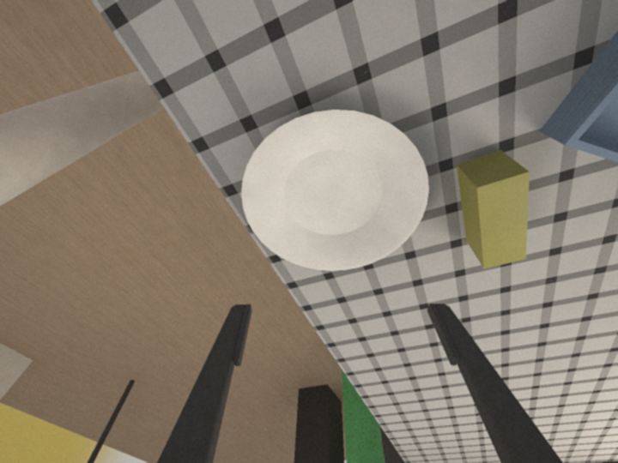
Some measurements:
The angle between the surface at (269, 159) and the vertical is 65°.
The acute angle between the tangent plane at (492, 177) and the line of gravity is 1°.
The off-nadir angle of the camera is 38°.
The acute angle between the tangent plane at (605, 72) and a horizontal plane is 90°.
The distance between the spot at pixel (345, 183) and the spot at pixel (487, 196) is 10 cm.
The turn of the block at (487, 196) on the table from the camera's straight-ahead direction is 26°.
